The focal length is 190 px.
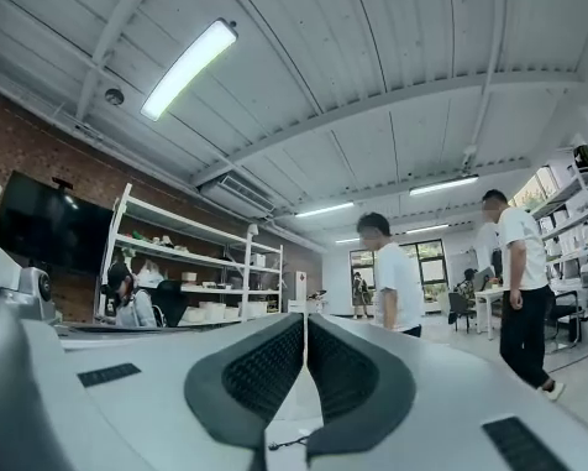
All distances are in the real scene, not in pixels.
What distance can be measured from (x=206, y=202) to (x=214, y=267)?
1.195 meters

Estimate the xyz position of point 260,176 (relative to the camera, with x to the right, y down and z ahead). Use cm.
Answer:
(-60.3, -102.9, 319.9)

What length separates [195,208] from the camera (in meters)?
3.177

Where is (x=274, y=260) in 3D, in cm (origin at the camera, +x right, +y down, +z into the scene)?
(-43.4, 55.9, 426.9)

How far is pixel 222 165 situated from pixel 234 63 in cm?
147.3

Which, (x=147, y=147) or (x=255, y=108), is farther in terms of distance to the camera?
(x=147, y=147)

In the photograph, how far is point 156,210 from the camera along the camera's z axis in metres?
2.015

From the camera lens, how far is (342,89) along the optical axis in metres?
1.567

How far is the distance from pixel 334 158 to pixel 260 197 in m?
1.511

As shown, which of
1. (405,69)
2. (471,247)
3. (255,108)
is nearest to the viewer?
(405,69)

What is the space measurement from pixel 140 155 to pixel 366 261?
19.990ft

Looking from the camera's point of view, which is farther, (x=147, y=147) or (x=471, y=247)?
(x=471, y=247)

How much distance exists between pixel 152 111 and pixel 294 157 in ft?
6.243

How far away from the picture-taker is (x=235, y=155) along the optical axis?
251.4 centimetres

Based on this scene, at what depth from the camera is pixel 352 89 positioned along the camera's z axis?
1.550 metres

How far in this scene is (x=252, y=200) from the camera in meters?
3.404

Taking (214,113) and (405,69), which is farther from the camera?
(214,113)

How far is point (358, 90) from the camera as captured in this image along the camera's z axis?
1550 millimetres

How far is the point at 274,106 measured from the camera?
6.029 feet

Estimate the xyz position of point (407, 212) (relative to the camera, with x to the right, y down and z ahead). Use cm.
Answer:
(289.1, -58.5, 432.8)

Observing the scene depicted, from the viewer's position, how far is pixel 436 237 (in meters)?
4.818

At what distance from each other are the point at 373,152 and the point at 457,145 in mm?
1289

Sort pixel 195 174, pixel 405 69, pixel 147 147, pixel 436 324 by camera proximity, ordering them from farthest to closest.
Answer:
pixel 436 324 > pixel 195 174 > pixel 147 147 > pixel 405 69
